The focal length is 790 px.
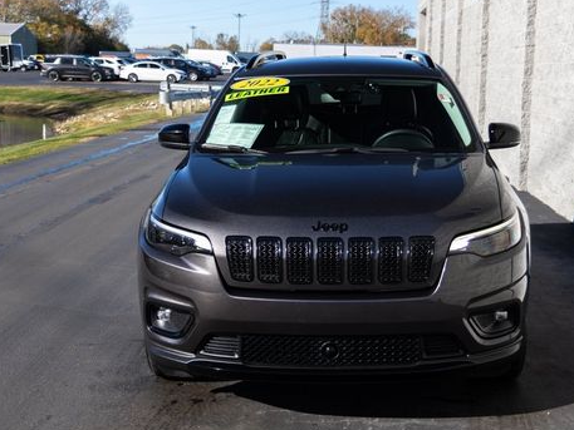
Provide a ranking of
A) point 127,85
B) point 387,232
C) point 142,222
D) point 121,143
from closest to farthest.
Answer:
point 387,232 → point 142,222 → point 121,143 → point 127,85

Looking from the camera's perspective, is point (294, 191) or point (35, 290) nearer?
point (294, 191)

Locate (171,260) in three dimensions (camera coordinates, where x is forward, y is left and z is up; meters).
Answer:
(3.82, 0.55, -0.22)

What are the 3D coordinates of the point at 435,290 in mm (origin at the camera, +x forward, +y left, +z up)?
(3569, -675, -344)

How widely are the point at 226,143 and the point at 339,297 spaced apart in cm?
179

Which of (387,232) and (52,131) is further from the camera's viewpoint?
(52,131)

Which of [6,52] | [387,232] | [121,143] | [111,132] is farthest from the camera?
[6,52]

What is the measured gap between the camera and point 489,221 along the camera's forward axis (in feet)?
12.4

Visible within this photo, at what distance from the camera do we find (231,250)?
367 cm

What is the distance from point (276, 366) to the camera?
365 cm

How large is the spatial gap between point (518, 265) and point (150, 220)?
187 centimetres

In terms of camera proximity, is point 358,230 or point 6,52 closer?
point 358,230

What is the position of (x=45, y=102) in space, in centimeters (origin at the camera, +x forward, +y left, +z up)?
(4682, 1405, 660)

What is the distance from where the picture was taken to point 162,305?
3.85 metres

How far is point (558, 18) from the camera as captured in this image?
9.36 m

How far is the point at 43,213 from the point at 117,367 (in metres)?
5.54

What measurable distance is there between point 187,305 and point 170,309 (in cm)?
13

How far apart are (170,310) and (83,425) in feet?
2.45

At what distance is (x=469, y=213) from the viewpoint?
12.3 ft

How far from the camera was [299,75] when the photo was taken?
219 inches

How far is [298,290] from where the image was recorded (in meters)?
3.62

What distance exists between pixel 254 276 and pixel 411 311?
74 centimetres
